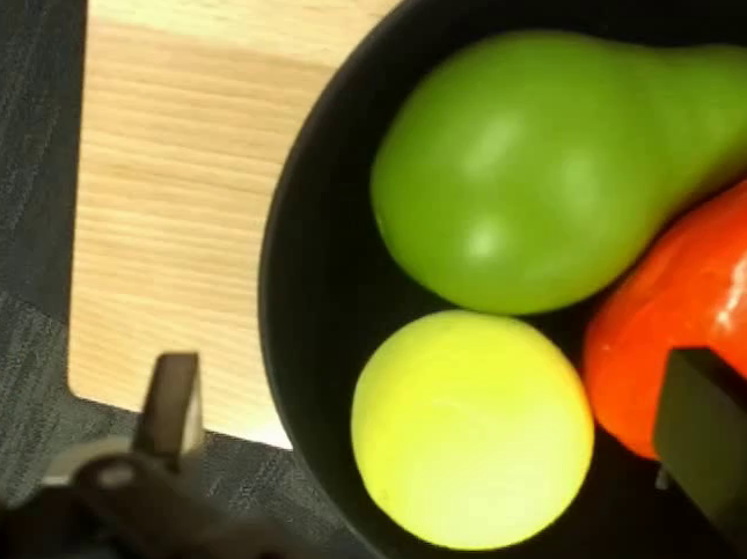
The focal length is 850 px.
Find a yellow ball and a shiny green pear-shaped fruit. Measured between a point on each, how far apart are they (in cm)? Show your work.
Yellow ball: pixel (474, 429), depth ≈ 18.8 cm
Shiny green pear-shaped fruit: pixel (566, 131), depth ≈ 17.2 cm
Gap across the image ≈ 6.4 cm
Depth gap = 18.8 - 17.2 = 1.6 cm
Total distance = sqrt(gap across the image^2 + depth gap^2) = sqrt(6.4^2 + 1.6^2) = 6.6 cm
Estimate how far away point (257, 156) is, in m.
0.259
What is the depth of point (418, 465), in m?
0.193
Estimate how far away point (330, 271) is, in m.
0.218
